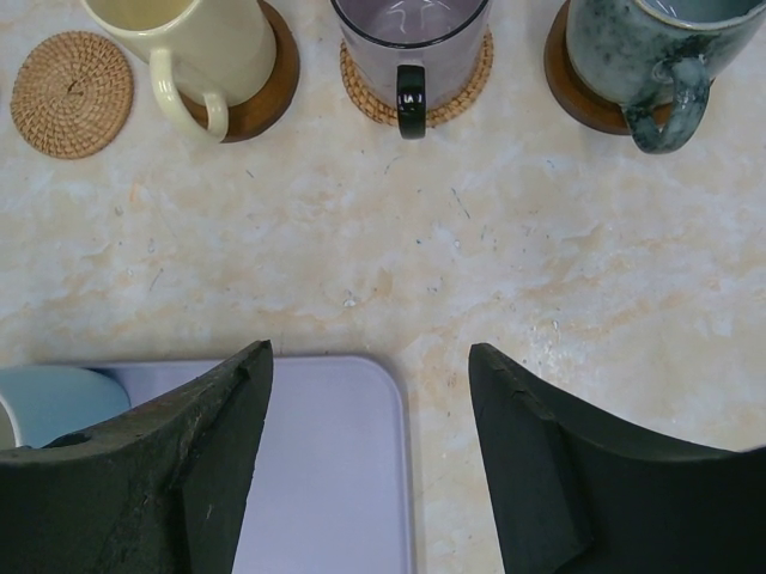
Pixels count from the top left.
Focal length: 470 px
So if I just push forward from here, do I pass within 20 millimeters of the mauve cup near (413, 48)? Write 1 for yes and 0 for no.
0
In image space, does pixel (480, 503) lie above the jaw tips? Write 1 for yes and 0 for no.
0.
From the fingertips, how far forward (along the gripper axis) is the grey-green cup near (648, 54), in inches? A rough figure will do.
About 6 inches.
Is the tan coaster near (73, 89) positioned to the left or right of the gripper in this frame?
Left.
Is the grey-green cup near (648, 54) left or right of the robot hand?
Right.
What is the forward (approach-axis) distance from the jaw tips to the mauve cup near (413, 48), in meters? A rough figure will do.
About 0.16 meters.
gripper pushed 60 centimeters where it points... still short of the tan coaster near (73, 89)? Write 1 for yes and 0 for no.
0
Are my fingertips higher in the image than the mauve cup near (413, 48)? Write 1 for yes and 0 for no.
0.
